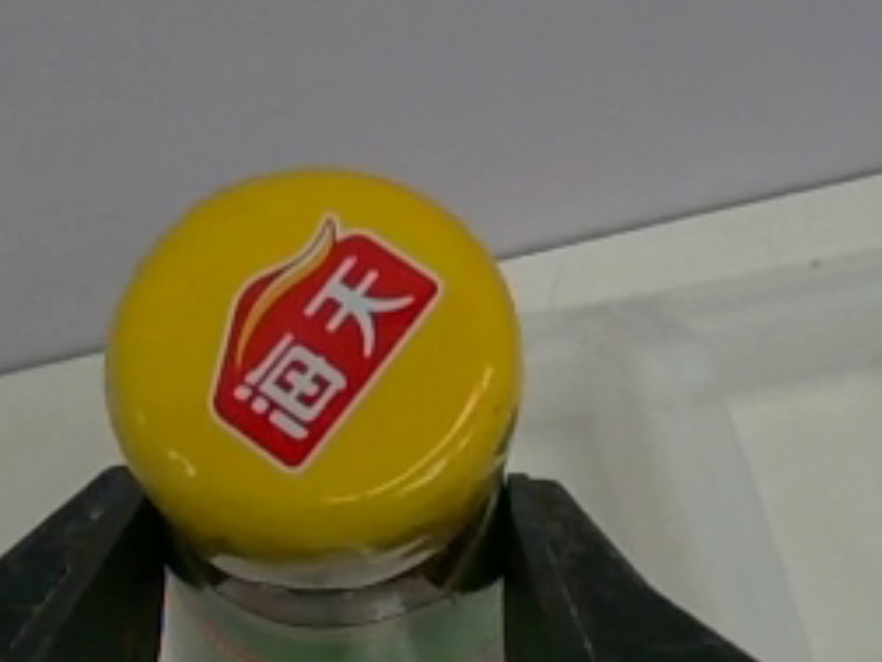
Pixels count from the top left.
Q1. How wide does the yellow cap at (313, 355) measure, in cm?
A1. 3.5 cm

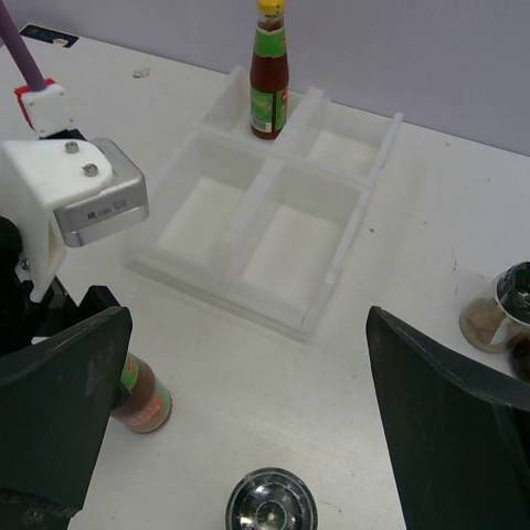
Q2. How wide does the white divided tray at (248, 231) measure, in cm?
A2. 23.8 cm

